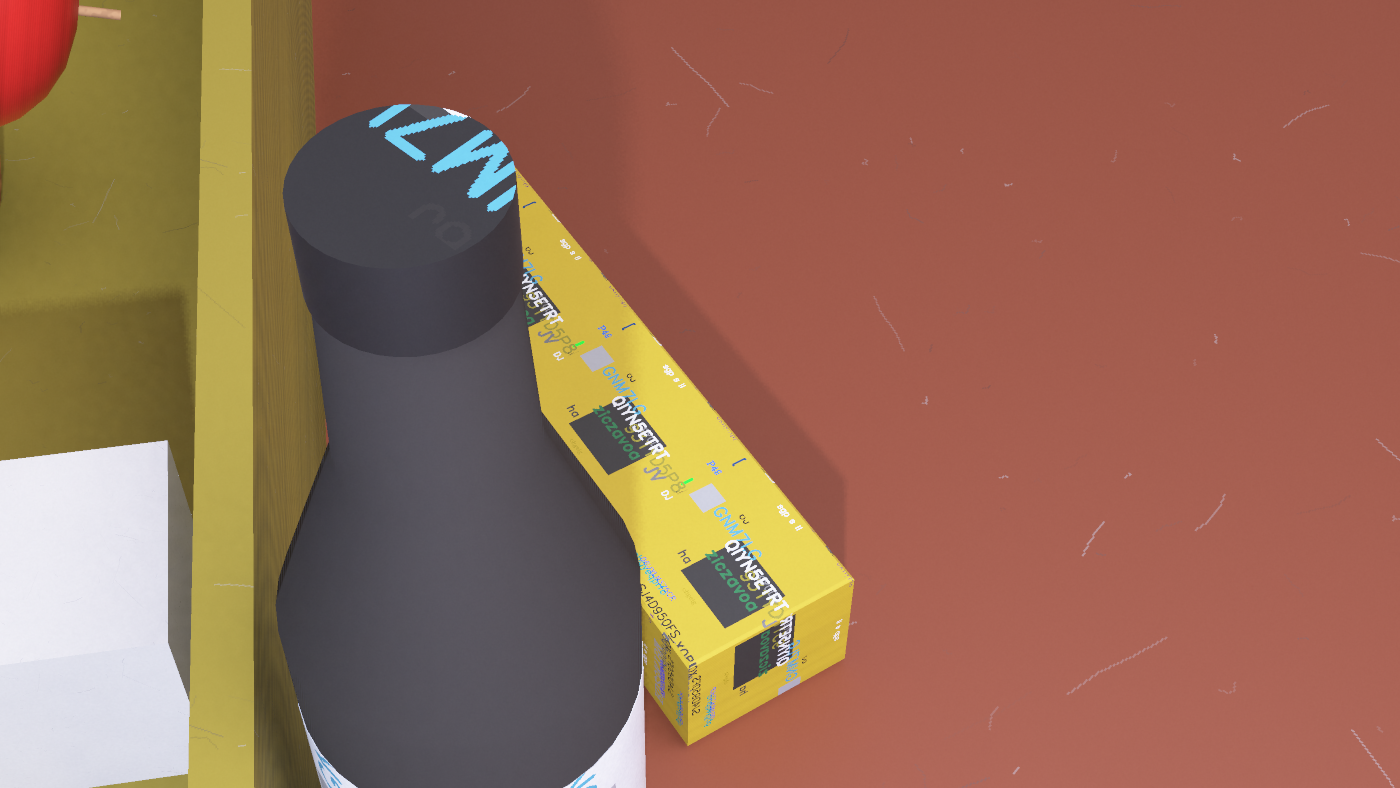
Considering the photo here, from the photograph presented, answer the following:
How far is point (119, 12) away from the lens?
0.50m

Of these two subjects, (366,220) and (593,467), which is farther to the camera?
(593,467)

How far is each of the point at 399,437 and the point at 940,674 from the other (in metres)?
0.24

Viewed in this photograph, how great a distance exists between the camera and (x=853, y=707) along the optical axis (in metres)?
0.48

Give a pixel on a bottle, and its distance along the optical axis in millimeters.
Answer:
(445, 489), 285 millimeters

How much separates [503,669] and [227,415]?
0.10 metres

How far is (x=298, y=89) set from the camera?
0.55 m

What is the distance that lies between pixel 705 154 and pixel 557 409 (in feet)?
0.45

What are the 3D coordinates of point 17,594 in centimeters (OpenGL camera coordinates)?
(-14.5, -4.2, -42.6)

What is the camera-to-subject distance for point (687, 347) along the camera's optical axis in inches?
21.52

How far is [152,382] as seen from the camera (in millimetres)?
533

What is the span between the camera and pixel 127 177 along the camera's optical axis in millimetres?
582

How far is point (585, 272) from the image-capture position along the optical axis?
1.692 feet

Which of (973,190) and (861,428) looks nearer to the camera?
(861,428)

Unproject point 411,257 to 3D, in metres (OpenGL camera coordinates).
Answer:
(-0.036, 0.017, -0.251)

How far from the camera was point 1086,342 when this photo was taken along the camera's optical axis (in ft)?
1.80

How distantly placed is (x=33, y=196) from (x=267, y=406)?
212 millimetres
